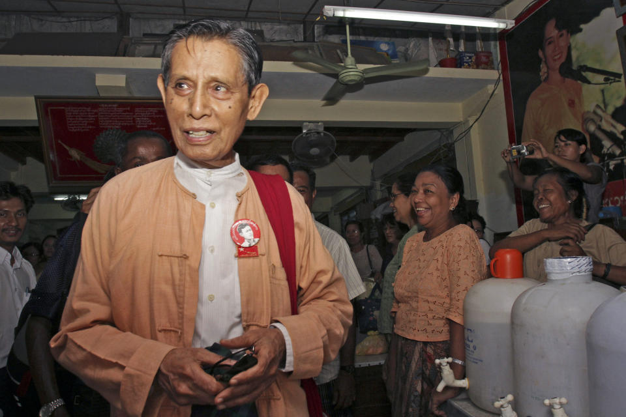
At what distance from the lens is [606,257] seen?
8.31 feet

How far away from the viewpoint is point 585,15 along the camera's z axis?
3889 mm

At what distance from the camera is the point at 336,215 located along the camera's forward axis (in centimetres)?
1391

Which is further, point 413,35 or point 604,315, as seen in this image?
point 413,35

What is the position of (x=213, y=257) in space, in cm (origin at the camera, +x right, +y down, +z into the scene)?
(-23, 11, 103)

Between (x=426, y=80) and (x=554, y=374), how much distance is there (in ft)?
14.9

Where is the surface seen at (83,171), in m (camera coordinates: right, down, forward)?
(-2.35, -0.38, 4.59)

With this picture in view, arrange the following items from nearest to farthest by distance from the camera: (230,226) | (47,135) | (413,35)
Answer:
(230,226) < (47,135) < (413,35)

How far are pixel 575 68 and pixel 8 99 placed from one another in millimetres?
5918

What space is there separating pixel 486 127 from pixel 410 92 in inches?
41.0

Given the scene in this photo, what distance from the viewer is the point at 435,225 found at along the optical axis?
2.33 metres

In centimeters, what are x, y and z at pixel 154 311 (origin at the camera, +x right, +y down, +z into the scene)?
(-34, 22, 97)

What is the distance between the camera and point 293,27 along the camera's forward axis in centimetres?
638

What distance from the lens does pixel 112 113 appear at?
182 inches

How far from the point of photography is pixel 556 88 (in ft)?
13.9

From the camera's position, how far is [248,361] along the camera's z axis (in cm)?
86

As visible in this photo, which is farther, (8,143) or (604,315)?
(8,143)

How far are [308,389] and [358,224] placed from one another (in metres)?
5.33

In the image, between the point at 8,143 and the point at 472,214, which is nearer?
the point at 472,214

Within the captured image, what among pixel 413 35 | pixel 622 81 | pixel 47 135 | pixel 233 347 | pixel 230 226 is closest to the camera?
pixel 233 347

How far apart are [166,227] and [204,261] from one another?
0.38 ft

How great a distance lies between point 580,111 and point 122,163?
3832mm

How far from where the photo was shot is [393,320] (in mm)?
2676
